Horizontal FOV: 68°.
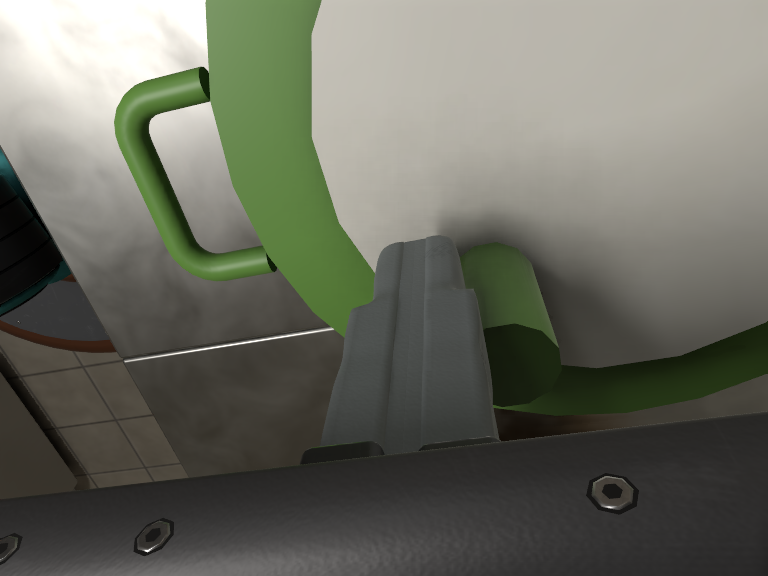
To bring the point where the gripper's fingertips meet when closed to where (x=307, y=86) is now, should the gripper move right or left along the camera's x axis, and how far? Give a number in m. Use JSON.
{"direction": "left", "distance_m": 0.032}

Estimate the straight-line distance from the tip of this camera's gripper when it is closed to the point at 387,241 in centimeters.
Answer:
2.5

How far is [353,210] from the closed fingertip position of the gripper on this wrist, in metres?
0.032

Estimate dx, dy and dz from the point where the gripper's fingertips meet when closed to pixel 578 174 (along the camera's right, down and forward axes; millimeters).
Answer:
(44, -27, 6)

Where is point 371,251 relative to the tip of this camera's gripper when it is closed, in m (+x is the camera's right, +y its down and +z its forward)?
(-0.014, -0.007, 0.023)

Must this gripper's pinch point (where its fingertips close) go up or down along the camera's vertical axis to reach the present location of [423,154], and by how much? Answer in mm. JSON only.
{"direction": "up", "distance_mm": 33}

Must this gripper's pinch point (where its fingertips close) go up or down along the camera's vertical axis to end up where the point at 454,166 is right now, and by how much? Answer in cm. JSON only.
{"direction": "up", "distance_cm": 3.0}

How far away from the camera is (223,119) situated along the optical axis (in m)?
0.168

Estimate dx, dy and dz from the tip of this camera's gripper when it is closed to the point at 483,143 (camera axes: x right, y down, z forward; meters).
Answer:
(0.017, -0.035, 0.004)

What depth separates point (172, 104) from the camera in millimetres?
169

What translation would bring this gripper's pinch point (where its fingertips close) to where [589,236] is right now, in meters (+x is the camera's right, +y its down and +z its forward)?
(0.050, -0.011, 0.015)

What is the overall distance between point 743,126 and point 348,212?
0.109 meters

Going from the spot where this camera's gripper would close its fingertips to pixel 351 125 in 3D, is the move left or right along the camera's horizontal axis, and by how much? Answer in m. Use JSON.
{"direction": "left", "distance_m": 0.019}

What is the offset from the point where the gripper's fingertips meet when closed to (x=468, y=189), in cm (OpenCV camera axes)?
(1.4, -2.4, 1.1)

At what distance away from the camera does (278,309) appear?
0.377 meters

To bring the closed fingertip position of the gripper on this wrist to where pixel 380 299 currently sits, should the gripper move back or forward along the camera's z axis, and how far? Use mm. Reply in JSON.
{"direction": "back", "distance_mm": 29}

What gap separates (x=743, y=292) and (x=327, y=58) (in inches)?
5.58

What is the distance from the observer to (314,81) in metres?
0.151

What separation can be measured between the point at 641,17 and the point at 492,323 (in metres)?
0.083

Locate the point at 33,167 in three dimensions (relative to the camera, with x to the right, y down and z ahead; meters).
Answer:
(-0.209, -0.072, 0.337)
